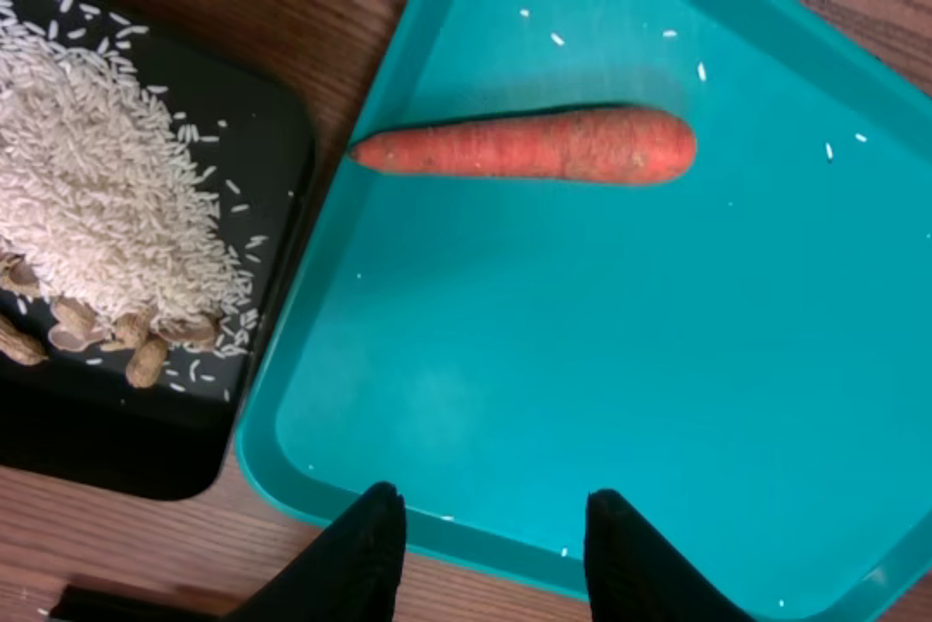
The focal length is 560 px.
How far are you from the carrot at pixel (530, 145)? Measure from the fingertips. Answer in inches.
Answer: about 6 in
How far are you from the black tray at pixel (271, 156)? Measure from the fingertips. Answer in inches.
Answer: about 7 in
